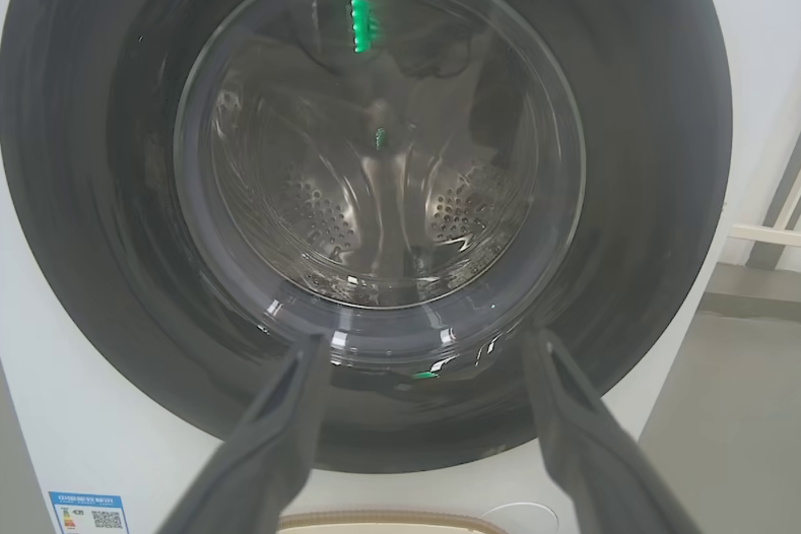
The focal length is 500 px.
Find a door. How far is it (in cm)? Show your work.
Location: (654, 155)
Endpoints: (10, 187), (725, 187)
Apparent size = 725 - 10 = 715 px
True size ~ 45.9 cm
Depth = focal length * true size / apparent size = 500 * 45.9 / 715 = 32.1 cm
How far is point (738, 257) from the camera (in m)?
1.412
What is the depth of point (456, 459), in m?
0.418
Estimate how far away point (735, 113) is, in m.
0.366
